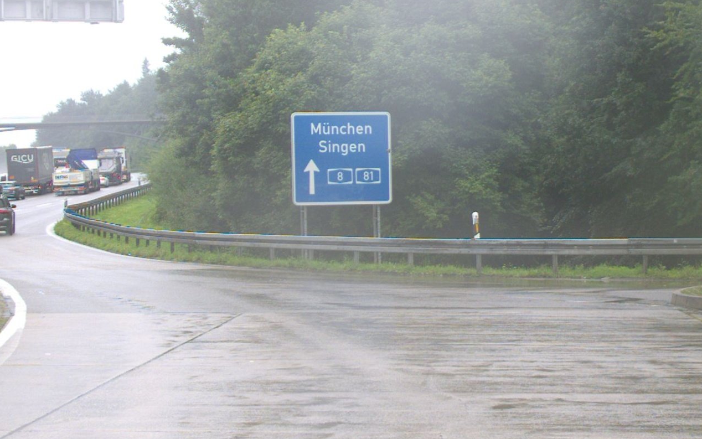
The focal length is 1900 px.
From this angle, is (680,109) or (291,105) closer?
(291,105)

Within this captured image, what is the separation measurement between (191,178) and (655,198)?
981 inches

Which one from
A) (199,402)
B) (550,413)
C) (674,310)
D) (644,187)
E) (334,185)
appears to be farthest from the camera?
(644,187)

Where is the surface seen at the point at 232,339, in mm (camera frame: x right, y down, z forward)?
(-1241, 1236, 19796)

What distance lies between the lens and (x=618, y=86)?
217 feet

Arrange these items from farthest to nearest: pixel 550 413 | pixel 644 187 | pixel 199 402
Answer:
pixel 644 187 → pixel 199 402 → pixel 550 413

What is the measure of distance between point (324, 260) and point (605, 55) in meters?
23.7

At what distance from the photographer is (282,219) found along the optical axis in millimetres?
53519

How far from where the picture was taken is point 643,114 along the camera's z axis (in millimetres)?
59874

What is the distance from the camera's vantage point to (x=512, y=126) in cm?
5170

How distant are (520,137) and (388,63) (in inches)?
162

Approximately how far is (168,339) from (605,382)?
5801 mm

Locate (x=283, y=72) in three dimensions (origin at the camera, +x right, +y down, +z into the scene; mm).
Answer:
(-1895, -4110, 53442)

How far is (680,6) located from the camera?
58635mm

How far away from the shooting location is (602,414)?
13130 millimetres

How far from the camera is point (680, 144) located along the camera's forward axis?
190 ft

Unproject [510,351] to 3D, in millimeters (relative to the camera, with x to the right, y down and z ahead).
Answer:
(1545, 1262, 18313)

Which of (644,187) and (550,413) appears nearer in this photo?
(550,413)

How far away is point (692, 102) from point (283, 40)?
13.0 m

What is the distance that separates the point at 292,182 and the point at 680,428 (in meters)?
40.9

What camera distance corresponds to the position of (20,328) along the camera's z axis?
21446mm

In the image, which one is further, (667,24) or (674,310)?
(667,24)

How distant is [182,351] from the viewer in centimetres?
1820
